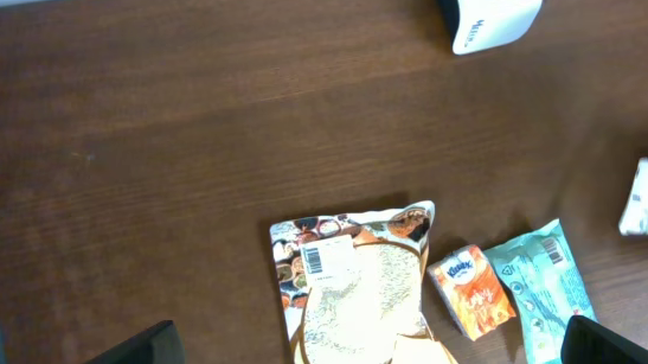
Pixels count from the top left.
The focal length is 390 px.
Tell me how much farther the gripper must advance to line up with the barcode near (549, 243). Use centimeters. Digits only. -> 23.8
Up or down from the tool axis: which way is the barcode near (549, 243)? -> down
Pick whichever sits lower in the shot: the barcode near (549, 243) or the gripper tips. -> the gripper tips
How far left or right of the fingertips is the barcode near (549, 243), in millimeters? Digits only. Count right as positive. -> +164
